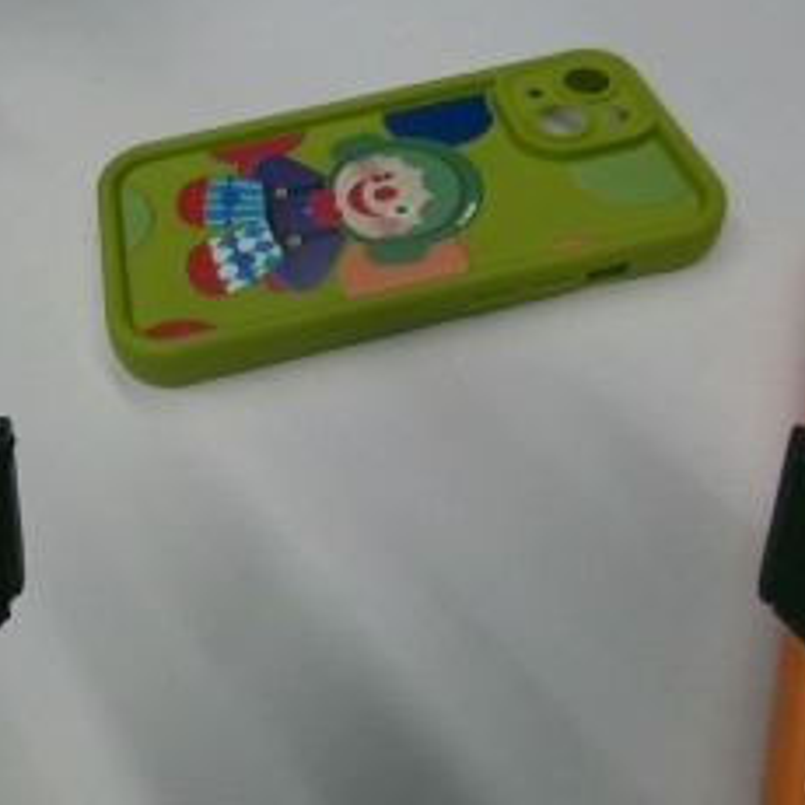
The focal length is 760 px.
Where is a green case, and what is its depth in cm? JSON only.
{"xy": [316, 229], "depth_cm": 18.8}
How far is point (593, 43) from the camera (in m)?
0.236
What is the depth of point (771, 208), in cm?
19.2
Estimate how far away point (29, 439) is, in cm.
17.7
